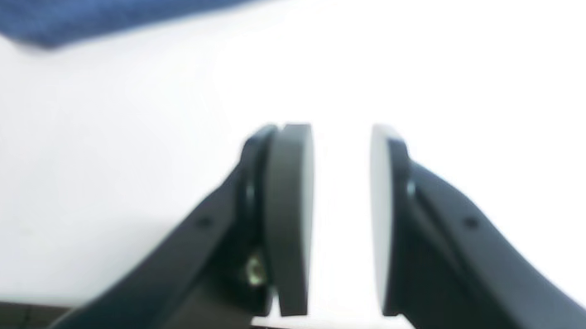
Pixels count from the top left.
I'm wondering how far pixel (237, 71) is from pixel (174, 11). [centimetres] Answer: Approximately 4.7 cm
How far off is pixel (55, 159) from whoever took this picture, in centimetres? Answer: Approximately 22.9 cm
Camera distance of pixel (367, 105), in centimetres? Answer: Approximately 21.9 cm
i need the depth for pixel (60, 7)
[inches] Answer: Approximately 9.8 in
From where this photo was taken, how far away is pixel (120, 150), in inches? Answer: Approximately 8.9 in
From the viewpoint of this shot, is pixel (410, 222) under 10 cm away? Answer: Yes
